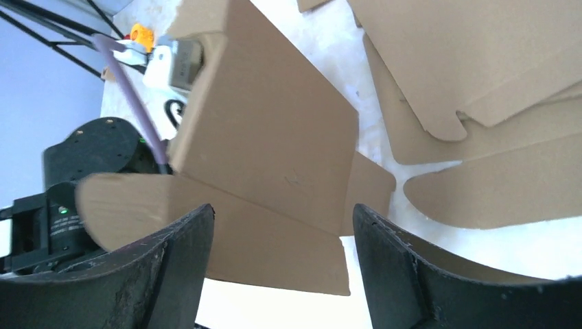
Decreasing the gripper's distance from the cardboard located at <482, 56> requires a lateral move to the right.
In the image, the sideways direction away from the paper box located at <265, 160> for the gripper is right.
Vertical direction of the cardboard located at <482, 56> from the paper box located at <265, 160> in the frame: up
